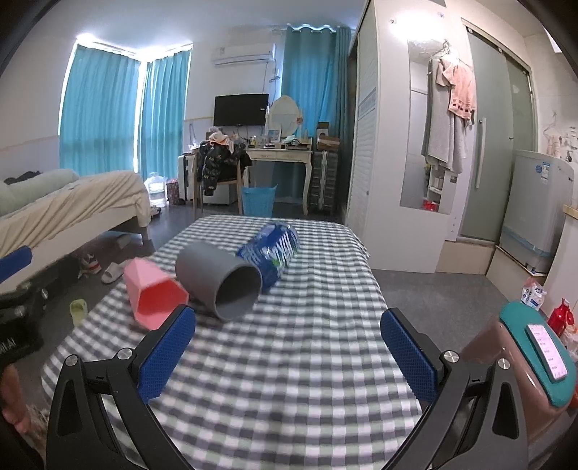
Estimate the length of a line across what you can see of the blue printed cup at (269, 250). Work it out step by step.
Physical span ≈ 6.1 cm
Endpoints: (255, 235), (285, 268)
Span in the image = √((285 - 255)² + (268 - 235)²) = 45 px
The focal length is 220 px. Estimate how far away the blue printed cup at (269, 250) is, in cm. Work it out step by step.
Depth = focal length × physical span / span in the image = 220 × 6.1 / 45 = 29.8 cm
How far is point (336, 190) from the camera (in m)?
2.405
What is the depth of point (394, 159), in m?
1.105
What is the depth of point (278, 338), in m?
0.222
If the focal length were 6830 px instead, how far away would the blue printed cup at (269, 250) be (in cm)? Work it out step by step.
Depth = focal length × physical span / span in the image = 6830 × 6.1 / 45 = 925.8 cm
